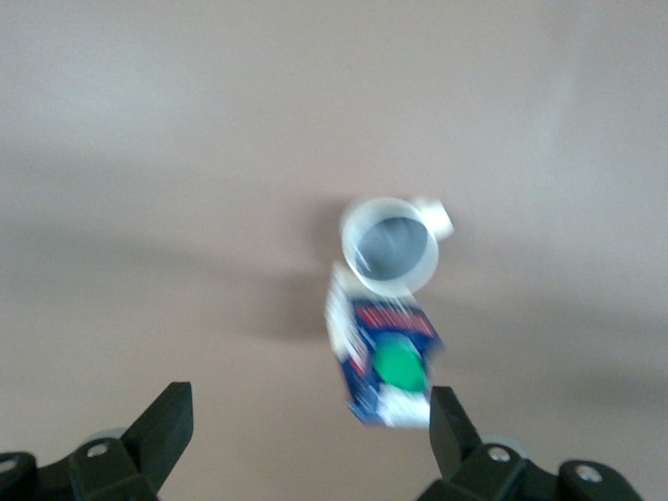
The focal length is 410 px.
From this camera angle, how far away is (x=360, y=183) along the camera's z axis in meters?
0.450

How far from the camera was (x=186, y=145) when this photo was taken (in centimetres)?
43.1

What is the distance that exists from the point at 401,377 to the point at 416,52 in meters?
0.330

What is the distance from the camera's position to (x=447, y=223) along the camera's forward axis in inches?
18.29

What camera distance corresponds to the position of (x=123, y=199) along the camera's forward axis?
44.1cm

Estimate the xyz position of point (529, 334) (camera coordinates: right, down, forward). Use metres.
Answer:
(0.241, 0.099, 0.503)

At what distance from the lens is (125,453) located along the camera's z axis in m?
0.106

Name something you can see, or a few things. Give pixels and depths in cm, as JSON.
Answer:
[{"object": "milk", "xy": [386, 362], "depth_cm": 29.5}, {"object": "cup", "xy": [390, 246], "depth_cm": 46.1}]

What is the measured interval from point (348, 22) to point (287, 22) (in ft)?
0.203

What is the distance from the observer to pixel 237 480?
527mm

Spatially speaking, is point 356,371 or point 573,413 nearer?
point 356,371

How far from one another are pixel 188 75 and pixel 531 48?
0.363m

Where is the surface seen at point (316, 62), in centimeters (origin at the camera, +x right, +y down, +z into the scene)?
(-2.1, -20.1, 42.0)

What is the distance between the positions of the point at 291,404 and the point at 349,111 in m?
0.357

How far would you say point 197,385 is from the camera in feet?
1.624

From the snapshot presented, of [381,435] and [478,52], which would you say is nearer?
[478,52]

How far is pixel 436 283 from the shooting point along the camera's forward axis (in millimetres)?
481

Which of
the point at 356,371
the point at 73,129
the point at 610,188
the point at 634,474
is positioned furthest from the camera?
the point at 634,474
